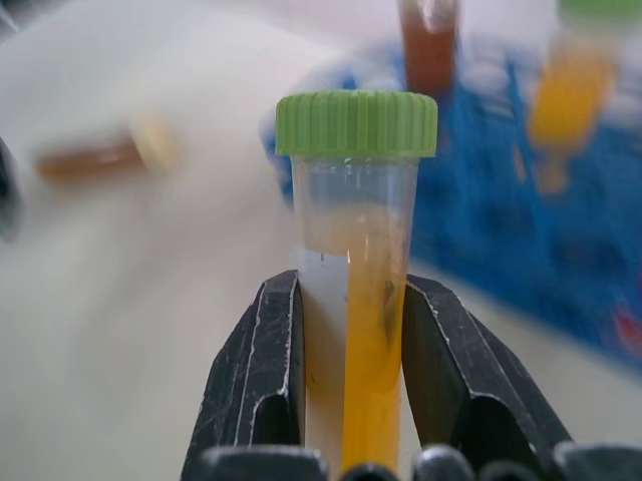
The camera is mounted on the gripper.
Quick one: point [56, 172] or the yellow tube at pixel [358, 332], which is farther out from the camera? point [56, 172]
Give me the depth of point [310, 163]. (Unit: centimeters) 7.9cm
